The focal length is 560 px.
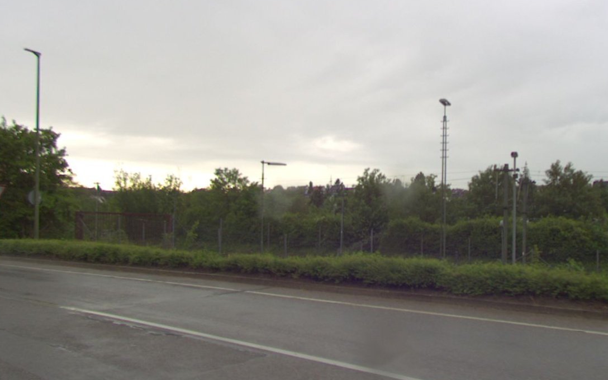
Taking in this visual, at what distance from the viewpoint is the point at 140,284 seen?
13.7 meters

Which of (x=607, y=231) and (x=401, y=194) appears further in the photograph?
(x=401, y=194)

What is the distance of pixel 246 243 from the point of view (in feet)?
246

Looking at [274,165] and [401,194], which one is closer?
[274,165]

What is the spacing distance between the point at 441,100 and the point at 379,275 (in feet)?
96.4

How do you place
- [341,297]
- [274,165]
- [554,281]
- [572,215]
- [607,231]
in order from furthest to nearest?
1. [572,215]
2. [607,231]
3. [274,165]
4. [341,297]
5. [554,281]

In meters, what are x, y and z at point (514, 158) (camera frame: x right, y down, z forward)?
(9.15, -1.31, 23.35)

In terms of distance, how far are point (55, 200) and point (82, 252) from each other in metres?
15.0

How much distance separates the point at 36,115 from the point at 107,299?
52.6 feet

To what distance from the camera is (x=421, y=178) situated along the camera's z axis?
225 ft

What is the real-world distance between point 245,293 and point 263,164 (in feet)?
61.1

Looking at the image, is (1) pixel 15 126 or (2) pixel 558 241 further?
(2) pixel 558 241

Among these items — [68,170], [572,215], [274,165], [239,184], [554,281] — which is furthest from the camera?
[239,184]

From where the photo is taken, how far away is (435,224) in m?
60.5

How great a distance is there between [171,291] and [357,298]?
4.09 meters

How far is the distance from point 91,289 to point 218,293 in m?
2.98

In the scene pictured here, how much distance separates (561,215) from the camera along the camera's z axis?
57221 mm

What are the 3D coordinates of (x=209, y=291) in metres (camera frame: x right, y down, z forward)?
(-1.96, 2.10, 11.99)

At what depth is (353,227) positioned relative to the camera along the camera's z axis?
2622 inches

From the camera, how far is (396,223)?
6033 centimetres

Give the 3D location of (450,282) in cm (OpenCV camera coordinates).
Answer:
(271, 166, 1000)

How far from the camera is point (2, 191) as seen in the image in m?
31.5

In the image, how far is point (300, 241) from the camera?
69579 mm
